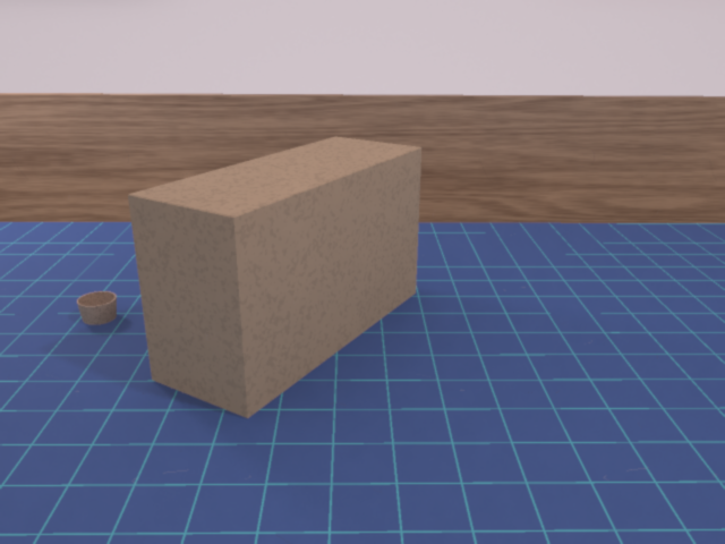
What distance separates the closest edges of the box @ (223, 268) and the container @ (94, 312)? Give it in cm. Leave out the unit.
10.8
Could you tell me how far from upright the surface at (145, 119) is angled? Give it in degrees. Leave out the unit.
0
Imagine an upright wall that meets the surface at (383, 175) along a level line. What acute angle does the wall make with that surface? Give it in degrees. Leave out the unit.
0
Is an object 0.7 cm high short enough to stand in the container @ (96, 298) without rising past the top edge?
Yes
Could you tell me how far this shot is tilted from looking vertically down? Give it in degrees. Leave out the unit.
68
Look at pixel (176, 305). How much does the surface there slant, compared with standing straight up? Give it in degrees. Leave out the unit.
0
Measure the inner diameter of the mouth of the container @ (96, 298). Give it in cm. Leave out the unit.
3.2
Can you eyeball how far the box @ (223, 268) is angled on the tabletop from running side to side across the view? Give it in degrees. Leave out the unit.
58
